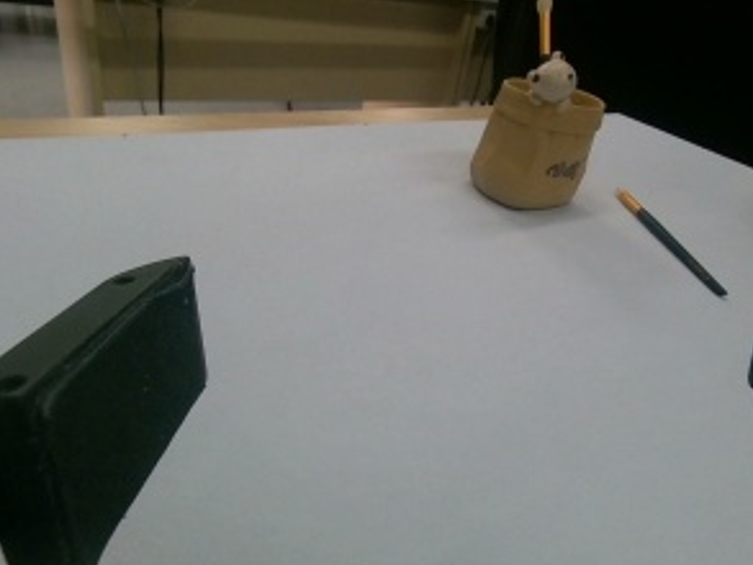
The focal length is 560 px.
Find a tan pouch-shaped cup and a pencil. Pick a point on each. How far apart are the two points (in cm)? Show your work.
Tan pouch-shaped cup: at (530, 160), depth ≈ 37.9 cm
Pencil: at (625, 196), depth ≈ 44.8 cm
Offset in the image plane ≈ 9.2 cm
Depth offset = 44.8 - 37.9 = 6.9 cm
Distance = √(offset in the image plane² + depth offset²) = √(9.2² + 6.9²) = 11.5 cm
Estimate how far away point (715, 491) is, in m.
0.208
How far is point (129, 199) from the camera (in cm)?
31.2
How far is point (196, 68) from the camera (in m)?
1.516
